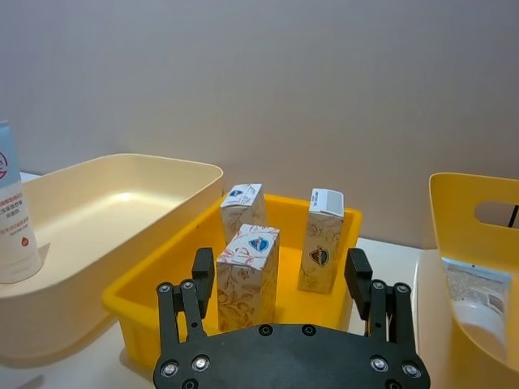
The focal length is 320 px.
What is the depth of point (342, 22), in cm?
37.7
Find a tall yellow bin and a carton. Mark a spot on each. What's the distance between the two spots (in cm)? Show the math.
Tall yellow bin: pixel (456, 361), depth: about 16.4 cm
Carton: pixel (318, 271), depth: about 33.8 cm
Gap across the image: about 4.2 cm
Depth gap = 33.8 - 16.4 = 17.4 cm
Distance = sqrt(gap across the image^2 + depth gap^2) = sqrt(4.2^2 + 17.4^2) = 17.9 cm
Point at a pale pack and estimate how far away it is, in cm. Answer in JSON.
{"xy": [242, 207], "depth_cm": 32.2}
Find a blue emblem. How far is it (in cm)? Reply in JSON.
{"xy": [260, 243], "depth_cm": 25.7}
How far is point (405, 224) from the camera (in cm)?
44.0
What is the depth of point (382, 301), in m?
0.142
